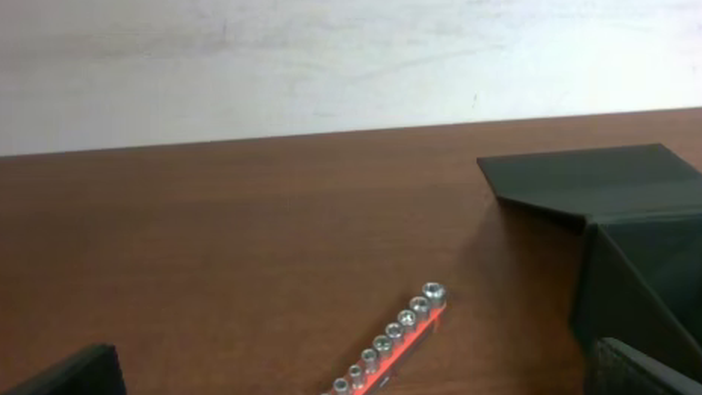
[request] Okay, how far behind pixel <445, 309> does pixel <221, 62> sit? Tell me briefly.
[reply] Approximately 23.9 centimeters.
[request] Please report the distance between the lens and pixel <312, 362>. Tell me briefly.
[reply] 31.7 centimeters from the camera.
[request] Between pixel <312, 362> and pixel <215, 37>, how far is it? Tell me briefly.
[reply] Just about 41.0 centimeters.
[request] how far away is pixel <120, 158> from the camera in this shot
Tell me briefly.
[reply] 61.5 centimeters from the camera.
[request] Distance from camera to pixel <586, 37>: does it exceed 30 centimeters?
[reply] Yes
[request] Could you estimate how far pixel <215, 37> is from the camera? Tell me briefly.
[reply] It's roughly 57.1 centimeters from the lens.
